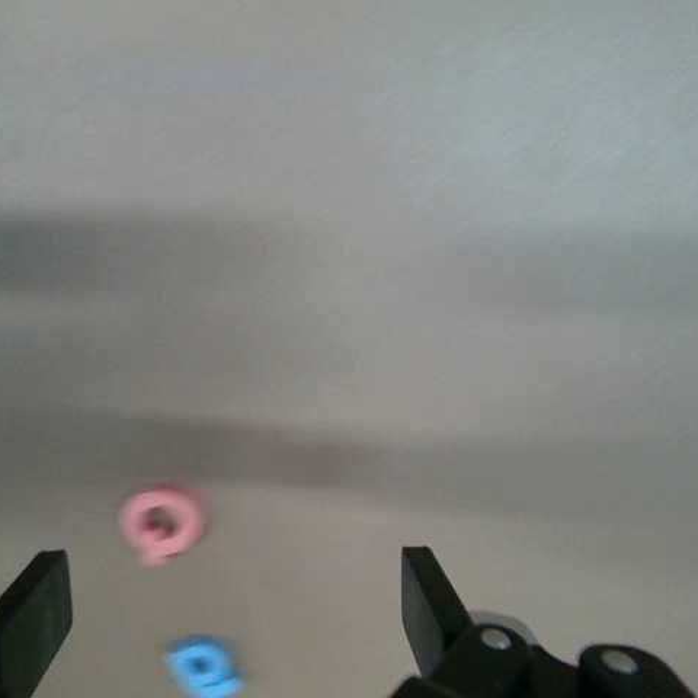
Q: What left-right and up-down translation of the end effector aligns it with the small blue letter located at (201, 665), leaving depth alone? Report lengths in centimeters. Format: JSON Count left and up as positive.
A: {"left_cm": 2.4, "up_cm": -10.6}
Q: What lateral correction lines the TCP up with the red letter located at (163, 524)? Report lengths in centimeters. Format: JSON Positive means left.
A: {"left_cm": 3.8}
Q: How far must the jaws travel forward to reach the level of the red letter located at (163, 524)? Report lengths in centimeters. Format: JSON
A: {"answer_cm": 8.9}
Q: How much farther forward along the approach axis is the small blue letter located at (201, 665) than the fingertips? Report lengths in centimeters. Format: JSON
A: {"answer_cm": 9.9}
